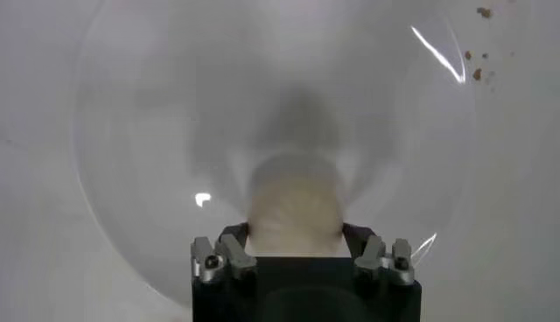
### depth check: the spot at (x=504, y=146) vs the baozi at pixel (x=295, y=210), which is farther
the spot at (x=504, y=146)

### Find the depth of the spot at (x=418, y=69).
25.0 centimeters

### Looking at this photo, what's the depth of the spot at (x=381, y=132)?
25.7 centimeters

### The spot at (x=388, y=46) — depth?
24.7 centimeters

### Along the viewing direction, how far away is the spot at (x=403, y=109)?
25.6 centimeters

### In this picture, how far from the camera is the spot at (x=175, y=157)?
23.4 centimeters

### Report the depth value at the spot at (x=172, y=262).
23.3 centimeters

